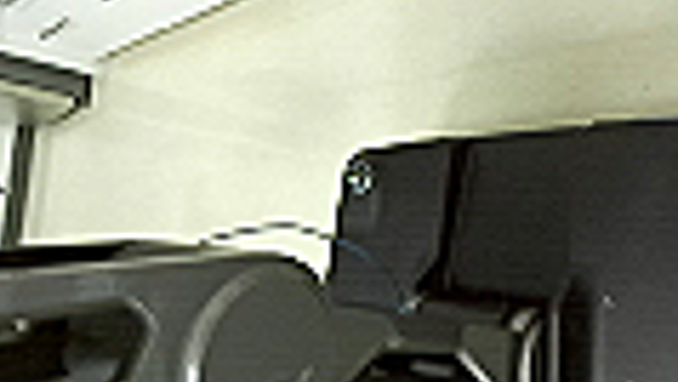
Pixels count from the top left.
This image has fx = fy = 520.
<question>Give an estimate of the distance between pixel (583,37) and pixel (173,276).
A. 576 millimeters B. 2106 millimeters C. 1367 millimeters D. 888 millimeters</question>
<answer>D.</answer>
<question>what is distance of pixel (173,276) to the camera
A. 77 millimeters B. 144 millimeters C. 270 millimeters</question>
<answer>C.</answer>
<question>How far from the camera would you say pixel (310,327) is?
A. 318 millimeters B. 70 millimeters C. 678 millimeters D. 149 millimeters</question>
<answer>A.</answer>
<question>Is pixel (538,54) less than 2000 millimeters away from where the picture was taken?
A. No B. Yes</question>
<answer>B.</answer>
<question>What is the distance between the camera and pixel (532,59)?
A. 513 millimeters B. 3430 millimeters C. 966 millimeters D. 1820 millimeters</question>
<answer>C.</answer>
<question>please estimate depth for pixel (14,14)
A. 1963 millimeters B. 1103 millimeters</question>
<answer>A.</answer>
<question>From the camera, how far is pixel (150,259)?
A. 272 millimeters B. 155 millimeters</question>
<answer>A.</answer>
